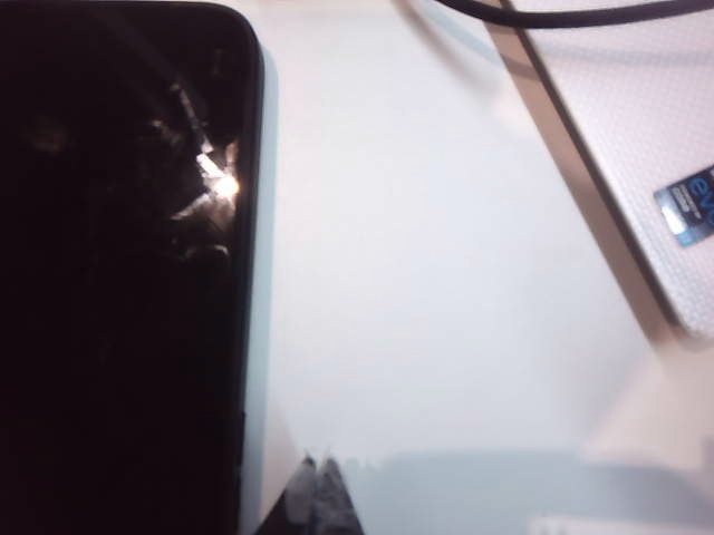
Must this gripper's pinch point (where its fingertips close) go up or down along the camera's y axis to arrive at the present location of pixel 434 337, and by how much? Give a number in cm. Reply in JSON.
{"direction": "up", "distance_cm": 2.0}

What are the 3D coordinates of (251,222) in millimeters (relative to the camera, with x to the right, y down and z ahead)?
(-27, -10, 120)

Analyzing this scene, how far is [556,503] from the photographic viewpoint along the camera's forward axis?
0.385 ft

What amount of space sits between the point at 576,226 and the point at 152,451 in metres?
0.110

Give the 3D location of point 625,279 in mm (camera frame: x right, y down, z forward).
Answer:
(62, 3, 122)

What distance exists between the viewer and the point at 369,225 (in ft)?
0.412

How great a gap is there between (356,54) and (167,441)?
10.3 centimetres

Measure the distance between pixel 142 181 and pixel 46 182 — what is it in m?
0.023

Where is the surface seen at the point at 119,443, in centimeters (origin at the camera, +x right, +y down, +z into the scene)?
(-5.3, 3.9, 11.2)

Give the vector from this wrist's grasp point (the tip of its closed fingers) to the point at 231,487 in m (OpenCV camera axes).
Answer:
(-0.020, 0.012, 0.016)

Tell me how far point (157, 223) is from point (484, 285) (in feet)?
0.258

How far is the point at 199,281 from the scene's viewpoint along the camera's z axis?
0.380 ft

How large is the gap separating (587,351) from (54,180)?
0.434ft

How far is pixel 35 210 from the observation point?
119mm

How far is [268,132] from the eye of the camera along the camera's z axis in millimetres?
129

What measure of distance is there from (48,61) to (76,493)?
0.101 meters

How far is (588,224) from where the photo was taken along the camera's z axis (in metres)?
0.123

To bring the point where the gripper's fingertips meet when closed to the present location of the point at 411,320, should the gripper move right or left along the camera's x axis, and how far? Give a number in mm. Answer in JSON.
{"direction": "right", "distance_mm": 20}

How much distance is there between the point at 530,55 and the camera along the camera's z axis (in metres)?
0.127

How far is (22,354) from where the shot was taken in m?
0.115

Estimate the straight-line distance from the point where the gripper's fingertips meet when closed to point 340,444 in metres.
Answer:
0.026

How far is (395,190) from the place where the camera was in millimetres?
126
